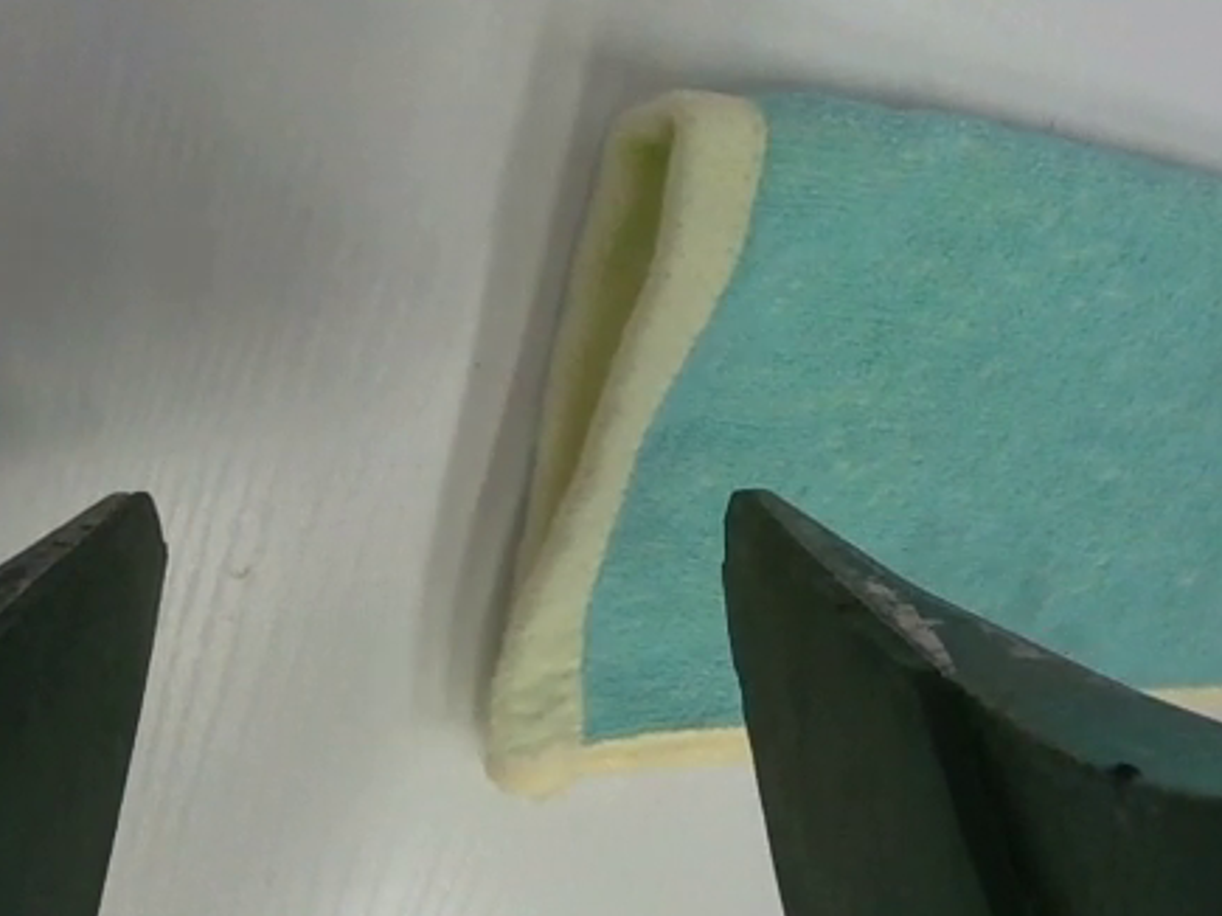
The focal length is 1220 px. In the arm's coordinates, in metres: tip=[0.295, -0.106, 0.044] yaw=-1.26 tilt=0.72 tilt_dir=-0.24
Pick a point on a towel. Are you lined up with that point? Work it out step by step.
Towel: pixel (1209, 417)
Where the gripper would land if lowered vertically: (342, 434)
Offset right in the picture ≈ 0.205 m
Offset up in the picture ≈ -0.029 m
Picture right, in the arm's axes = (cos(yaw), sin(yaw)) = (cos(-1.26), sin(-1.26)) = (0.306, -0.952)
Picture up, in the arm's axes = (-sin(yaw), cos(yaw)) = (0.952, 0.306)
Move = offset right × picture right + offset up × picture up = 0.205 × (0.306, -0.952) + (-0.029) × (0.952, 0.306) = (0.035, -0.204) m
Target = tip + move = (0.295, -0.106) + (0.035, -0.204) = (0.330, -0.310) m
Distance to move = √(0.035² + (-0.204)²) = 0.207 m
Lined up (within 0.02 m)? 0.207 ≥ 0.02, so no
